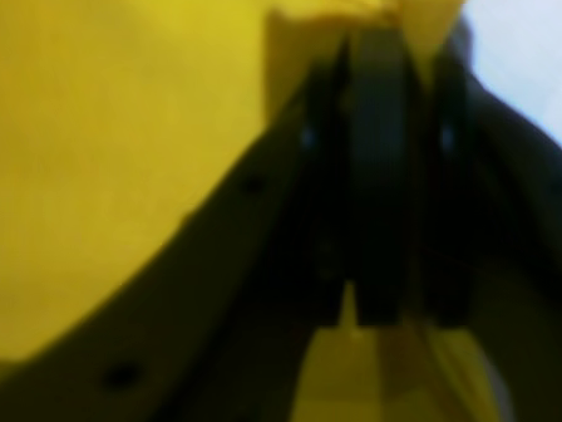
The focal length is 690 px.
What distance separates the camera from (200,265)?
2.97 inches

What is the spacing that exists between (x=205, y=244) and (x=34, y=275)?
82mm

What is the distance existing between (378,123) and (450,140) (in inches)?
0.40

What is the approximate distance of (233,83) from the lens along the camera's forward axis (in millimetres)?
121

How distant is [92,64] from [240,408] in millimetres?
82

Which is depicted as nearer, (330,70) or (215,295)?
(215,295)

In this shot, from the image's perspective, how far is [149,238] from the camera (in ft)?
0.445

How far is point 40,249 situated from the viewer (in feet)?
0.484

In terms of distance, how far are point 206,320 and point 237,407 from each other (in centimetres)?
1.2

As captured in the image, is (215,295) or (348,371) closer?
(215,295)

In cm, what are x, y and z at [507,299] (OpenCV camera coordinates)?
(2.8, 1.1, 8.2)

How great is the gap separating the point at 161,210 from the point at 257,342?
0.196 feet

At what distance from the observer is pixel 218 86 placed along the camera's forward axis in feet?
0.400

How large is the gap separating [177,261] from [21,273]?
0.274 feet

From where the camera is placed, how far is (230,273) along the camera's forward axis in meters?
0.073

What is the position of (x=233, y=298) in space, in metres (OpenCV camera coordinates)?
(-0.004, 0.008, 0.071)

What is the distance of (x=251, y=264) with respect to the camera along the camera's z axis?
7.5 cm

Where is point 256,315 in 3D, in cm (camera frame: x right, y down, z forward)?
(-0.2, 1.1, 7.5)

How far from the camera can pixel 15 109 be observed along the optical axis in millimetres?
141

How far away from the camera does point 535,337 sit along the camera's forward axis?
7.5cm
